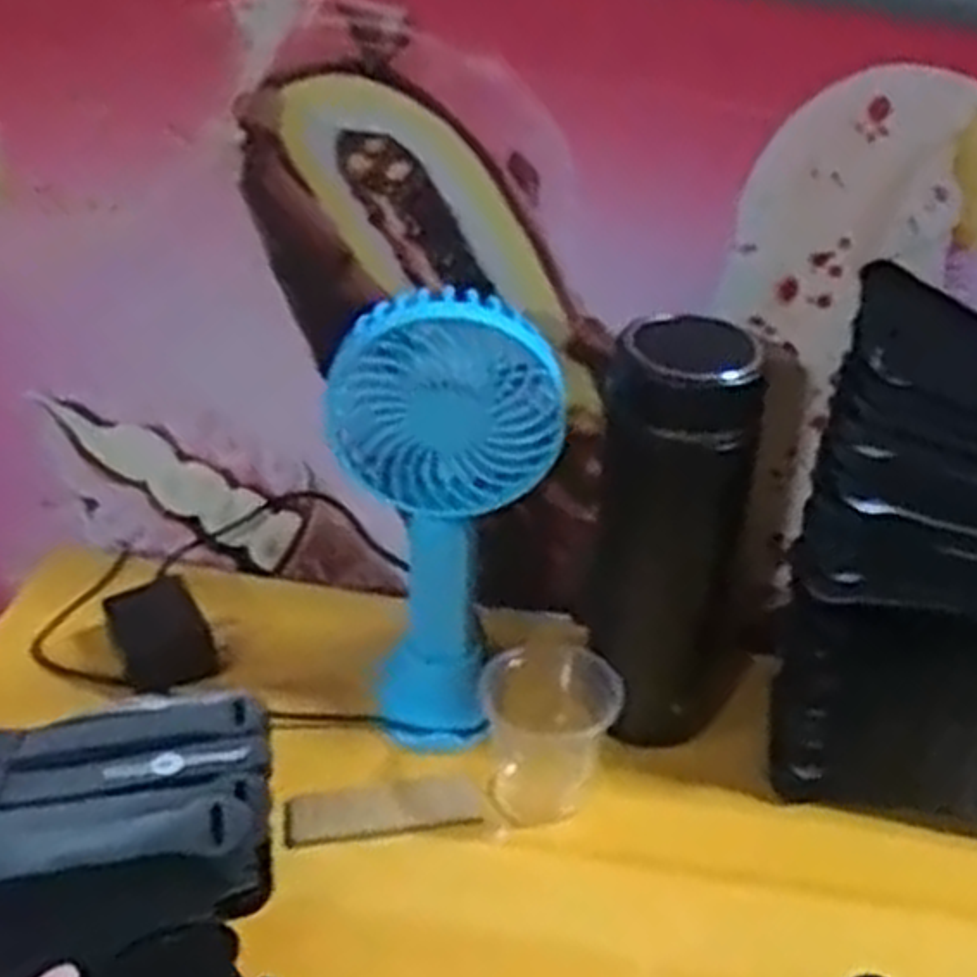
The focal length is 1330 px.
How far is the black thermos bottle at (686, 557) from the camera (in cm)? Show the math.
Opposite edges: (689, 314), (659, 745)
True span ~ 20.5 cm
Span in pixels = sqrt((689 - 659)**2 + (745 - 314)**2) = 432 px
Depth = focal length * true span / span in pixels = 1330 * 20.5 / 432 = 63.1 cm
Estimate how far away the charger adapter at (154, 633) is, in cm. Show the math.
Opposite edges: (142, 583), (181, 686)
True span ~ 5.5 cm
Span in pixels = sqrt((181 - 142)**2 + (686 - 583)**2) = 110 px
Depth = focal length * true span / span in pixels = 1330 * 5.5 / 110 = 66.5 cm
